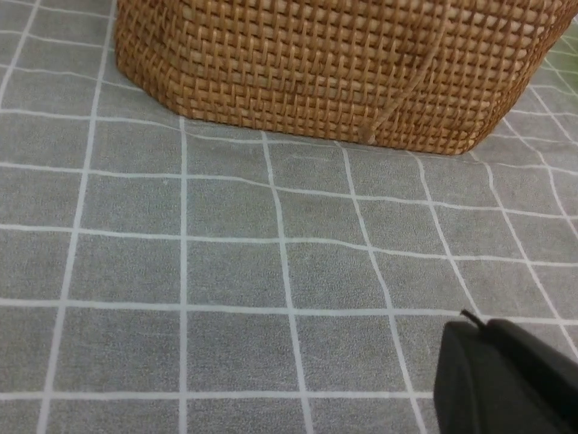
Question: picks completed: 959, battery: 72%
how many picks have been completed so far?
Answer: 959 picks have been completed so far.

Question: What's the depth of the woven basket at 335,66 in this frame (millimetres)? Number only.
Answer: 306

Question: Looking from the camera, how much further away is the surface at 250,111 than the surface at 50,305 (millimetres)? Number only.
Answer: 108

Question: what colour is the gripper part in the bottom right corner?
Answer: black

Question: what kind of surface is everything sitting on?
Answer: it's a flat surface covered in what looks like grey fabric.

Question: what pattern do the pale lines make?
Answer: a grid of squares

